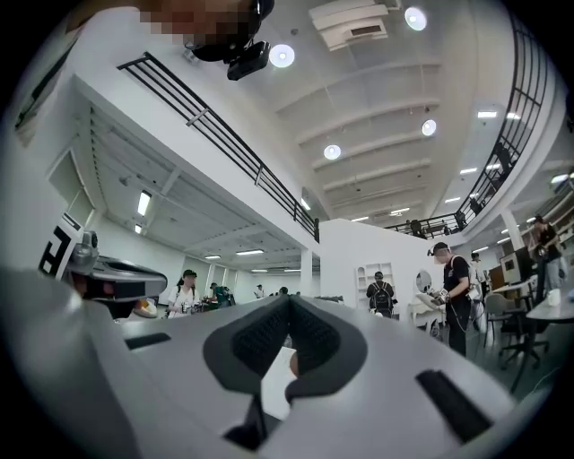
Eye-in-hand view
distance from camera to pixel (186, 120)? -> 144cm
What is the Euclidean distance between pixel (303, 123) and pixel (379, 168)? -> 401cm
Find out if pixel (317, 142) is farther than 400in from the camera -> no
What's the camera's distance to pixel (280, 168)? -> 391cm
